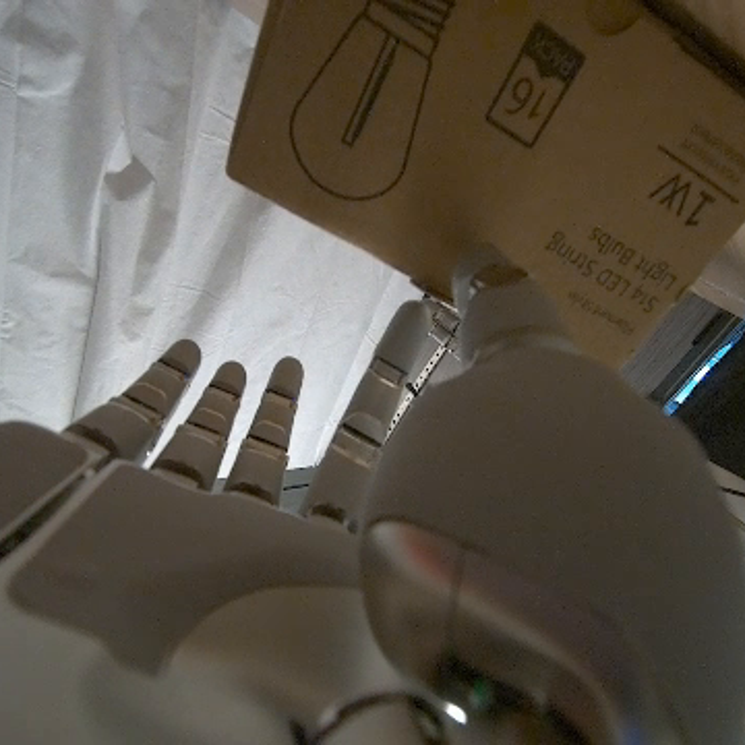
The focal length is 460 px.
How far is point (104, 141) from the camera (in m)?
0.62
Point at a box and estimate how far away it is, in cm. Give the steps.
Position in the image: (491, 125)
Edges: (261, 33), (740, 224)
Apparent span = sqrt((740 - 261)**2 + (224 - 33)**2) = 516 px
True span ~ 15.0 cm
Distance from the camera = focal length * true span / apparent span = 460 * 15.0 / 516 = 13.4 cm
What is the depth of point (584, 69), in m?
0.12
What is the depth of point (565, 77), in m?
0.12
